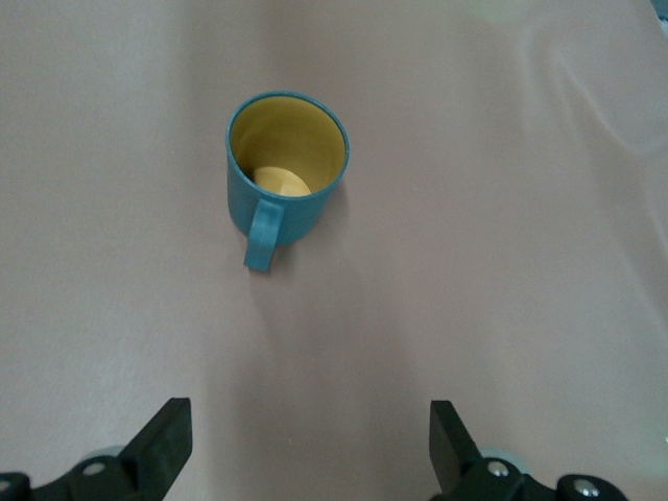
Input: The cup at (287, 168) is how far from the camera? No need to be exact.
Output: 34 cm.
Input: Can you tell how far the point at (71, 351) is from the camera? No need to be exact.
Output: 27 cm.
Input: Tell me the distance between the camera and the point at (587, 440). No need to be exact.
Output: 35 cm.
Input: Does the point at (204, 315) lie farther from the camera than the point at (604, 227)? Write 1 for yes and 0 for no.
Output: 0
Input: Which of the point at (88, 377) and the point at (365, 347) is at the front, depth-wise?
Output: The point at (88, 377).
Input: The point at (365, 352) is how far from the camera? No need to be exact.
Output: 32 cm.
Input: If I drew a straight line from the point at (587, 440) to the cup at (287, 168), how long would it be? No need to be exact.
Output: 35 cm.
